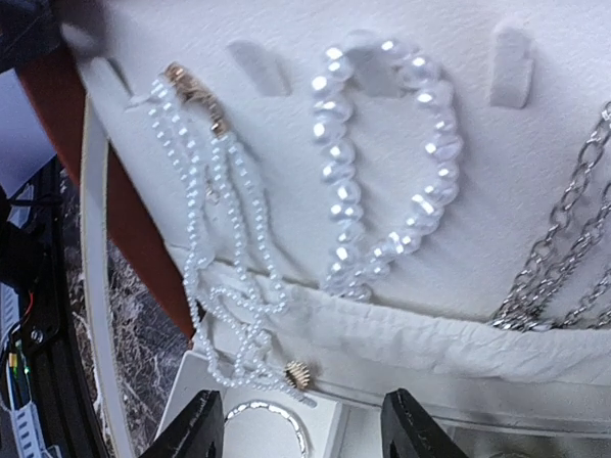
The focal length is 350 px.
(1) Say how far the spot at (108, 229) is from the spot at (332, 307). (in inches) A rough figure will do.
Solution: 4 inches.
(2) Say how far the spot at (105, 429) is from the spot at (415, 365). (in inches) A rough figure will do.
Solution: 10 inches.
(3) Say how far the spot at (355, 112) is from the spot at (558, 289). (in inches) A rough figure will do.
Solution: 3 inches.
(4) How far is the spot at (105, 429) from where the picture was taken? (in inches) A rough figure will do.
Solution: 8 inches.
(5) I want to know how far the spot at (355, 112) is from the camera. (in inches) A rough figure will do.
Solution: 3 inches.
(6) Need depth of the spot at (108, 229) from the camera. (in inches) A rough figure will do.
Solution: 5 inches.
